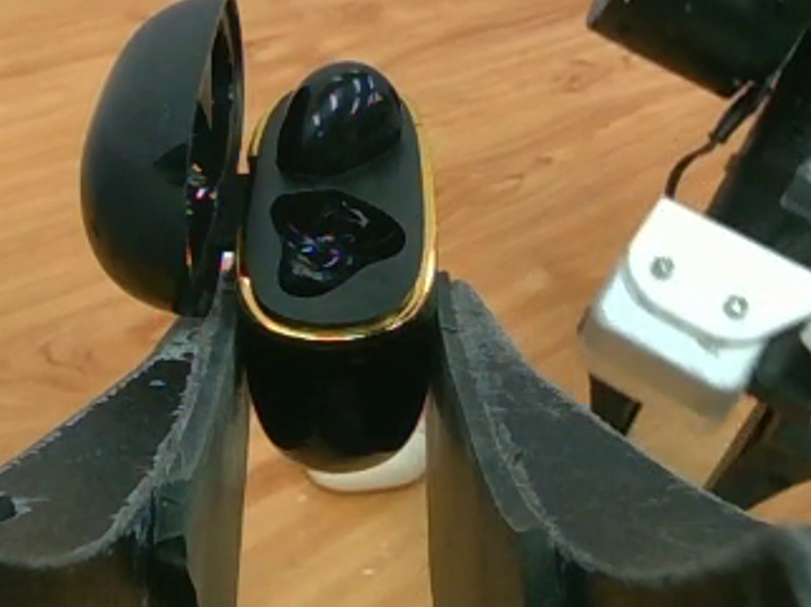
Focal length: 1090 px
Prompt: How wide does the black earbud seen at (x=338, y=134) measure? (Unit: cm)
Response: Approximately 1.5 cm

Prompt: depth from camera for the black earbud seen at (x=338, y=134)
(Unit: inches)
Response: Approximately 5.3 in

